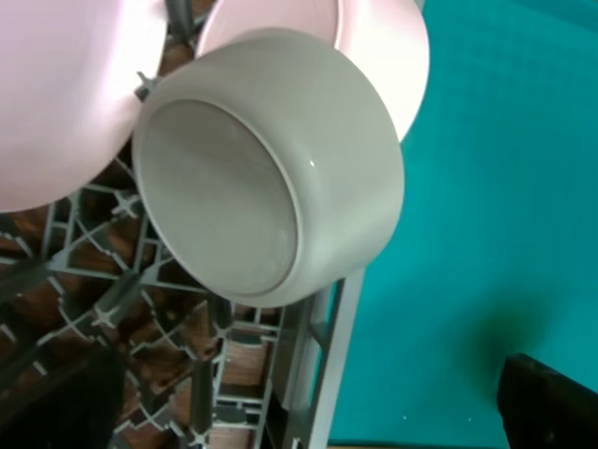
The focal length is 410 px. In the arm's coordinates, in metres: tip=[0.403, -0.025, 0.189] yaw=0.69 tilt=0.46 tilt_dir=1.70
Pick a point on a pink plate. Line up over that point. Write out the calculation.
Pink plate: at (30, 64)
Going straight down, the gripper lands at: (268, 301)
Gap right in the picture ≈ -0.094 m
Gap up in the picture ≈ 0.095 m
Picture right, in the arm's axes = (cos(yaw), sin(yaw)) = (cos(0.69), sin(0.69)) = (0.771, 0.637)
Picture up, in the arm's axes = (-sin(yaw), cos(yaw)) = (-0.637, 0.771)
Move = gap right × picture right + gap up × picture up = -0.094 × (0.771, 0.637) + 0.095 × (-0.637, 0.771) = (-0.133, 0.013) m
Goal = tip + move = (0.403, -0.025) + (-0.133, 0.013) = (0.270, -0.012) m
Distance to move = √((-0.133)² + 0.013²) = 0.134 m
Lined up to begin with (within 0.02 m)? 0.134 ≥ 0.02, so no
